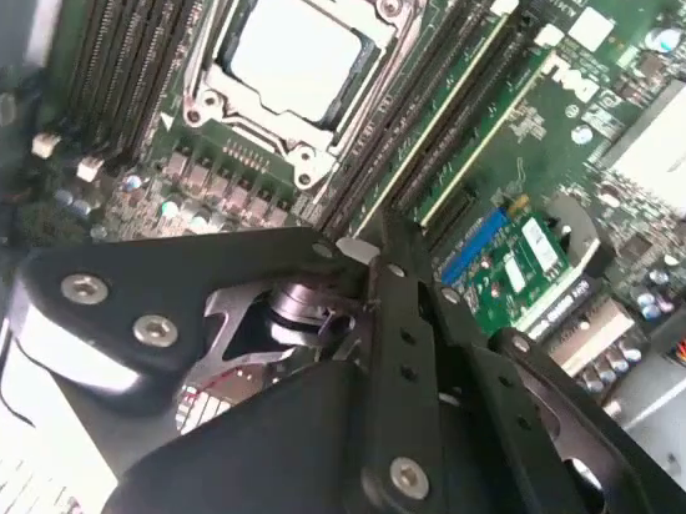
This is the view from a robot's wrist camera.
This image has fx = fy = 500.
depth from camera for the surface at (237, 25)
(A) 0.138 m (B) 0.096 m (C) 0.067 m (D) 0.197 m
D
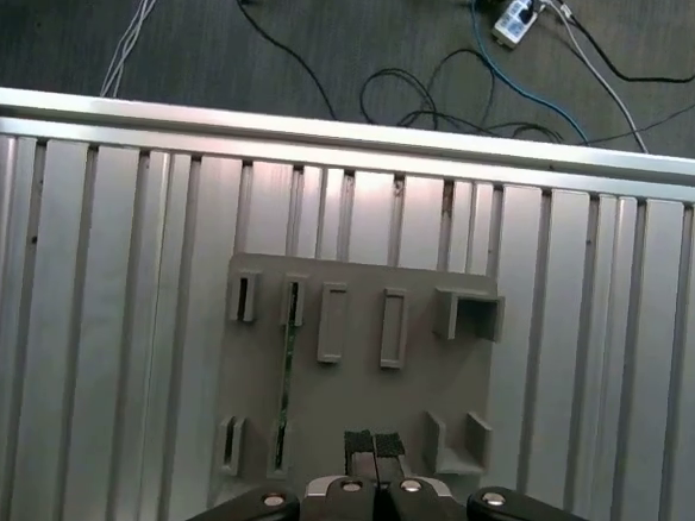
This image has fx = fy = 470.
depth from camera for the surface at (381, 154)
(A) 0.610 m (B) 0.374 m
B
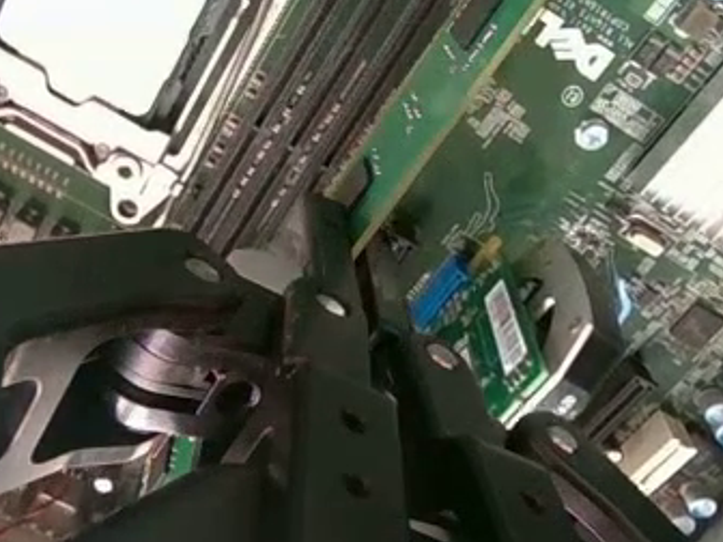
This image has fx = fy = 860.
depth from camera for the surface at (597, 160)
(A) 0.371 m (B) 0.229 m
B
